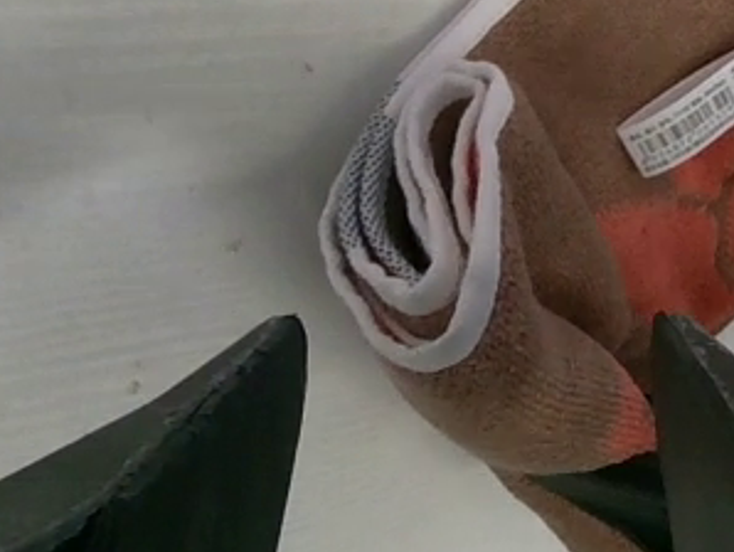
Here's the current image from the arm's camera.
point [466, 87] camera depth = 184mm
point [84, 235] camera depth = 193mm
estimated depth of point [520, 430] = 180mm
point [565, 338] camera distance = 187mm
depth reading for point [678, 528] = 123mm
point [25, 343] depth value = 198mm
